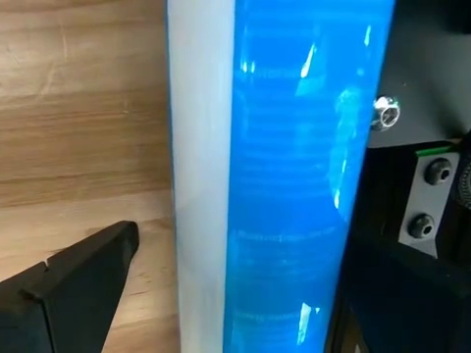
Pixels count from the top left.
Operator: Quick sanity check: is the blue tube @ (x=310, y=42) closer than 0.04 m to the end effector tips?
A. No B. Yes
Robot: A
